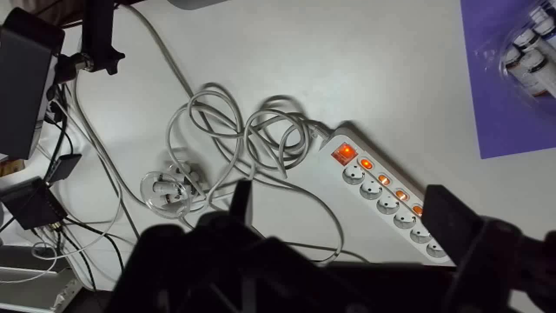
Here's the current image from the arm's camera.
What's the camera depth reading for point column 205, row 197? 69.3 cm
please estimate depth for point column 349, row 144 53.6 cm
Work out how far point column 94, row 41 is from the camera's viewpoint. 35.5 cm
Estimate depth: point column 345, row 229. 66.7 cm
Quick one: depth of point column 264, row 136? 61.7 cm
What's the camera's distance to point column 74, row 277? 104.2 cm
Taking 100 cm as the threshold, is point column 438, row 130 beyond it from the camera? Return a boolean. false
